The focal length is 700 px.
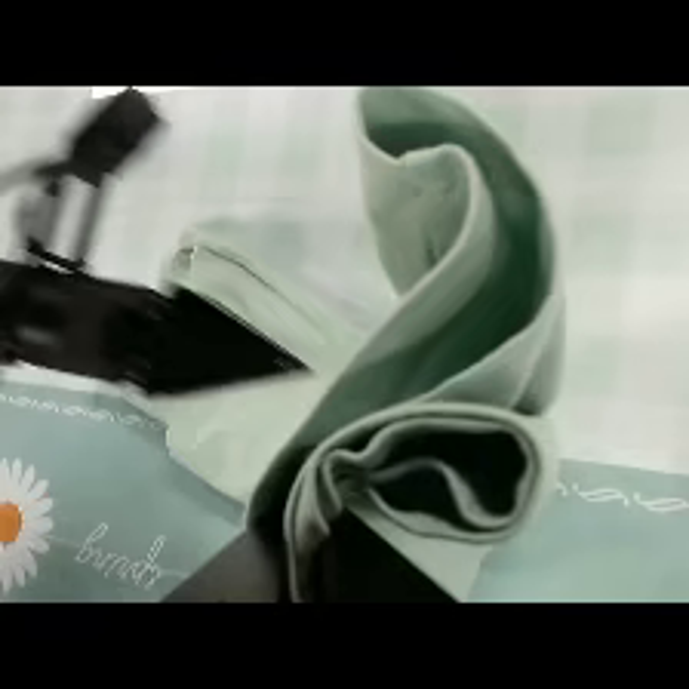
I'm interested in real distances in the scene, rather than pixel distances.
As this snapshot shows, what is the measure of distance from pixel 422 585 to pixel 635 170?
39.3 centimetres

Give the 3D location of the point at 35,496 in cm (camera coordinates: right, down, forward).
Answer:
(-23.5, 10.1, 63.0)

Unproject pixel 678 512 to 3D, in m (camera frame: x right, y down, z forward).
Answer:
(0.213, 0.072, 0.398)

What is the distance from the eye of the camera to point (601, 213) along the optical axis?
44.3 centimetres

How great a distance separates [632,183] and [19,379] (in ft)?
1.750

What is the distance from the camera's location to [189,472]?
0.554 m

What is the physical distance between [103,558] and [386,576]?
48.8 centimetres

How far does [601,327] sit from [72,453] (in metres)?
0.436

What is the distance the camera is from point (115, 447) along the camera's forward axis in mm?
596

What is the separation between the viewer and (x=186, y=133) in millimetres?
622

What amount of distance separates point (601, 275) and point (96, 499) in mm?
425

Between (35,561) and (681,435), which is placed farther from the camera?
(35,561)

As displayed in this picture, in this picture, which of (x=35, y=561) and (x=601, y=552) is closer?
(x=601, y=552)

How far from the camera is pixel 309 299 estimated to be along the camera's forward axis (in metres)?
0.522

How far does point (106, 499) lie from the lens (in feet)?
1.939

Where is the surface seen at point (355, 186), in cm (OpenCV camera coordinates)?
(4.3, -14.9, 53.2)

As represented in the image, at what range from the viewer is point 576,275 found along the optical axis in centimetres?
44.4

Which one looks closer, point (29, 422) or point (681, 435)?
point (681, 435)

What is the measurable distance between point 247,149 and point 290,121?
4.3 cm

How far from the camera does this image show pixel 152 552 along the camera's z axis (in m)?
0.560

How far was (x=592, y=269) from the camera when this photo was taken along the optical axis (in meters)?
0.440
